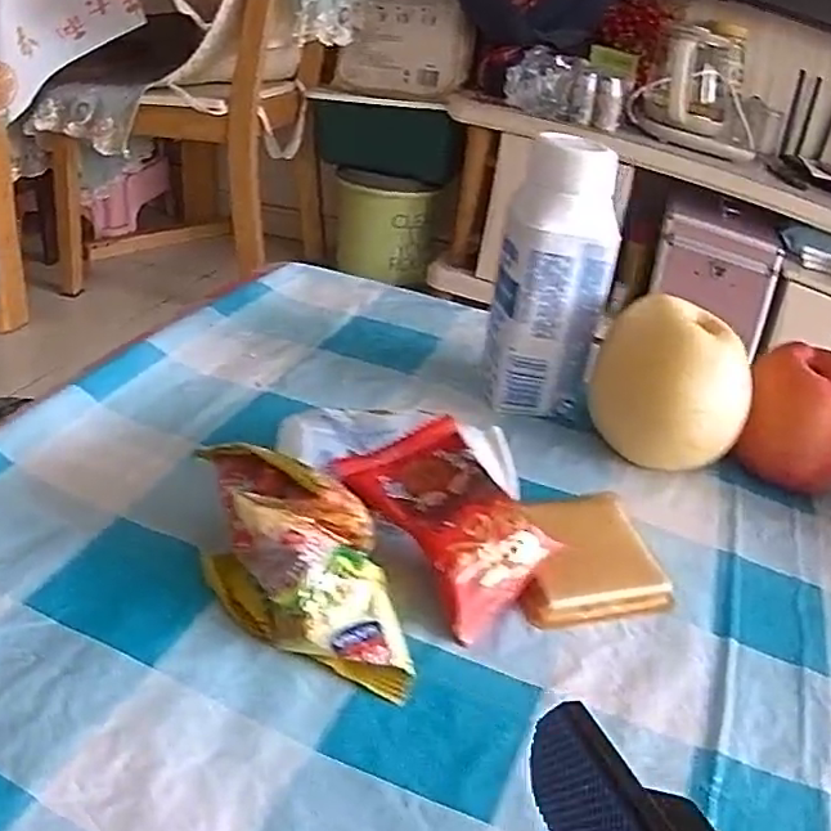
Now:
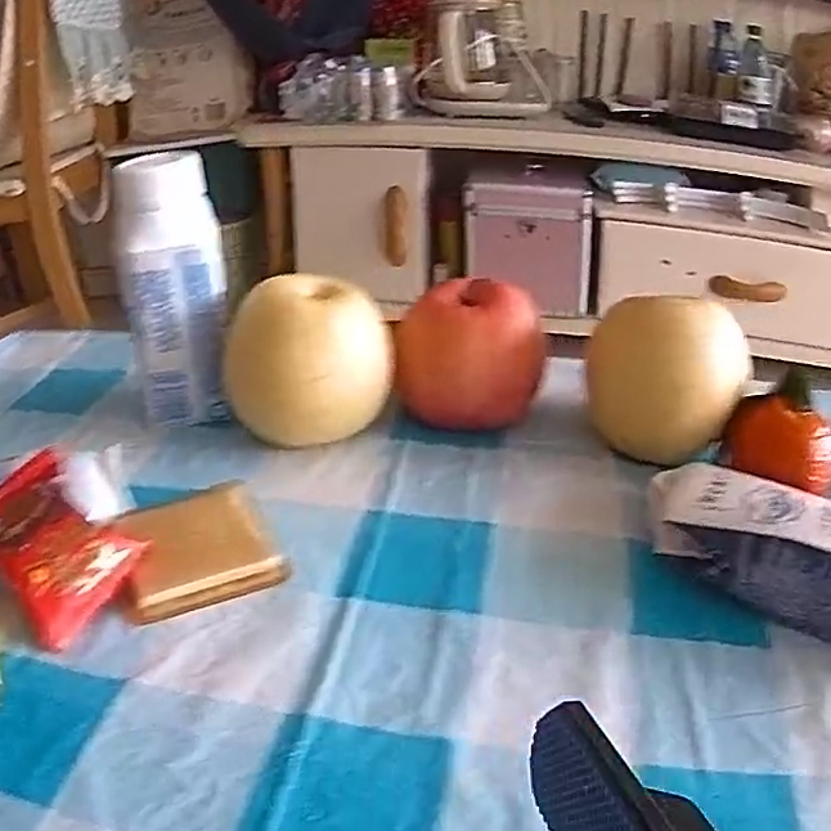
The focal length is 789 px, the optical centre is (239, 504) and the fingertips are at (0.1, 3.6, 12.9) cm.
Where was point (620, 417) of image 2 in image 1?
out of view
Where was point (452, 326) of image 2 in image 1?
[809, 392]
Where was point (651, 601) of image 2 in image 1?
out of view
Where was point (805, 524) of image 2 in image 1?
out of view
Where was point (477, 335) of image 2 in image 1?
[830, 407]
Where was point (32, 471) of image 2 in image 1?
[430, 436]
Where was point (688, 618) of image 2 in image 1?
out of view
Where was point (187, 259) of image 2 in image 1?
[590, 252]
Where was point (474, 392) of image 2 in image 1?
[812, 459]
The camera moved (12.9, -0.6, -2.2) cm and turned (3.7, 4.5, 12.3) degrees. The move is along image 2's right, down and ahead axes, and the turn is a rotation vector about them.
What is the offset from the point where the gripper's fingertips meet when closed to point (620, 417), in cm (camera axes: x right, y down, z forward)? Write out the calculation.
In image 1: out of view, so can't triangulate
Depth ≈ 32.0 cm
Right of the camera ≈ 16.9 cm
Down from the camera ≈ -3.9 cm
From the fingertips = (right, down, depth) − fingertips = (16.9, -3.9, 32.0) − (0.1, 3.6, 12.9) = (16.8, -7.5, 19.1) cm
Would the fingertips close on that exact spot? no
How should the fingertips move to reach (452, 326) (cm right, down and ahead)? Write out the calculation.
In image 1: (809, 392)
Lens distortion: too large to triangulate
Depth ≈ 33.8 cm
Right of the camera ≈ 9.5 cm
Down from the camera ≈ -8.0 cm
From the fingertips = (right, down, depth) − fingertips = (9.5, -8.0, 33.8) − (0.1, 3.6, 12.9) = (9.4, -11.6, 20.9) cm
Would the fingertips close on that exact spot? no
